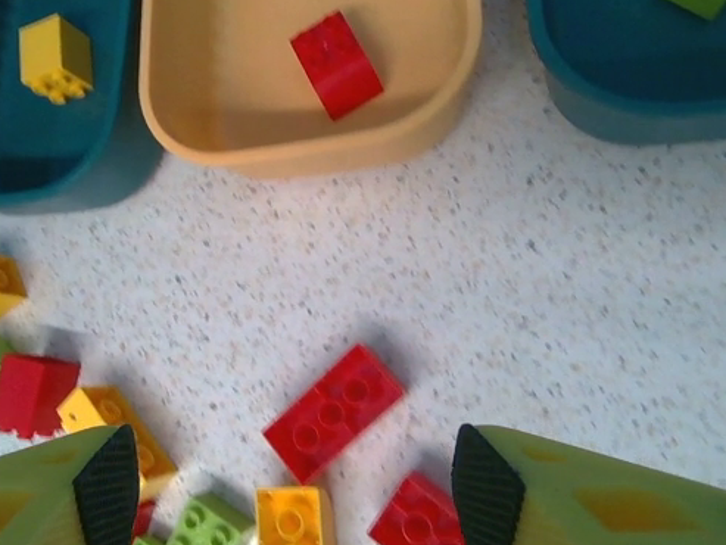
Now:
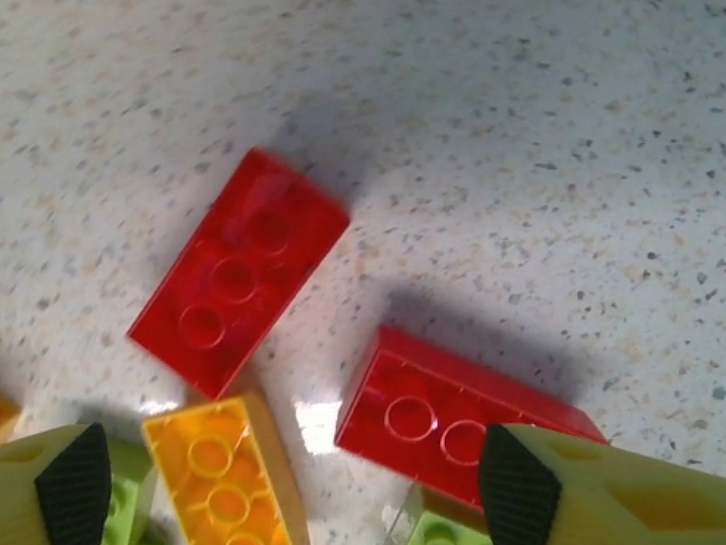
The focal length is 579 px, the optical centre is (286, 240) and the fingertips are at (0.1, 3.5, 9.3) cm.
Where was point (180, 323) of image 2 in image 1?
[294, 432]
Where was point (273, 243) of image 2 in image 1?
[357, 400]
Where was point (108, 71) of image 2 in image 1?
[287, 282]
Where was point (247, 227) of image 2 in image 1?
[345, 387]
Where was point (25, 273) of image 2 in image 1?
[208, 384]
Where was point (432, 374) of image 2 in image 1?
[437, 505]
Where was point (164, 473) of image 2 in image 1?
[259, 528]
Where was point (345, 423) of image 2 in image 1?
[376, 521]
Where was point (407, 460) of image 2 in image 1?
out of view
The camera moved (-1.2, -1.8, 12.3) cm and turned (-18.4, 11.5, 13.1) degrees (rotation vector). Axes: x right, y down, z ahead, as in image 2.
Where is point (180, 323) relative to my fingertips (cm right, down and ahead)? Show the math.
Same point in image 1: (294, 432)
Lens distortion: small
With the camera's turn undone = (294, 432) rotated by (18.4, -11.5, -13.1) degrees = (200, 248)
Shift in y = 248 - 323 = -75 px
Pixels from centre = 248 - 240 = 8 px
Depth = (focal length × move down - pixels from centre × move ahead) / shift = (579 × (-1.8) - 8 × 12.3) / (-75) = (-1042.2 - 98.4) / (-75) = -1140.6 / (-75) = 15.2 cm
Right of the camera = (x - centre x) × depth / focal length = (180 - 286) × 15.2 / 579 = -2.8 cm
Down from the camera = (y - centre y) × depth / focal length = (323 - 240) × 15.2 / 579 = 2.2 cm
From the fingertips = (right, down, depth) - fingertips = (-2.8, 2.2, 15.2) - (0.1, 3.5, 9.3) = (-2.9, -1.3, 5.9) cm
Between the fingers? no
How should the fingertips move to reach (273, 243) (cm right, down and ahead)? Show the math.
Same point in image 1: (357, 400)
Lens distortion: small
With the camera's turn undone = (357, 400) rotated by (18.4, -11.5, -13.1) degrees = (252, 204)
Shift in y = 204 - 243 = -39 px
Pixels from centre = 204 - 240 = -36 px
Depth = (focal length × move down - pixels from centre × move ahead) / shift = (579 × (-1.8) - (-36) × 12.3) / (-39) = (-1042.2 - (-442.8)) / (-39) = -599.4 / (-39) = 15.4 cm
Right of the camera = (x - centre x) × depth / focal length = (273 - 286) × 15.4 / 579 = -0.3 cm
Down from the camera = (y - centre y) × depth / focal length = (243 - 240) × 15.4 / 579 = 0.1 cm
From the fingertips = (right, down, depth) - fingertips = (-0.3, 0.1, 15.4) - (0.1, 3.5, 9.3) = (-0.4, -3.4, 6.1) cm
Between the fingers? no
